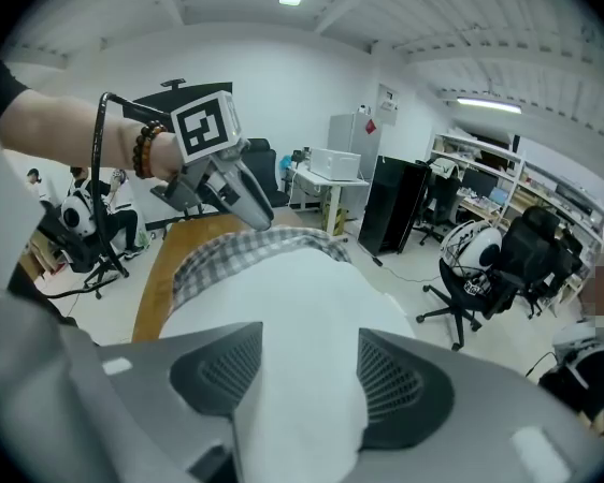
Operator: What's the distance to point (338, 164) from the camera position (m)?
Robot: 1.29 m.
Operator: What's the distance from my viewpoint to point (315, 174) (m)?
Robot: I'd say 1.53 m.
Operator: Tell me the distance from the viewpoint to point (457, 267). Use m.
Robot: Point (457, 267) sits about 0.81 m away.
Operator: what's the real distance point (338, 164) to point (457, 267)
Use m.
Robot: It's about 1.19 m.
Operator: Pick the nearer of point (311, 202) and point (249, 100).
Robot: Pretty sure it's point (249, 100).
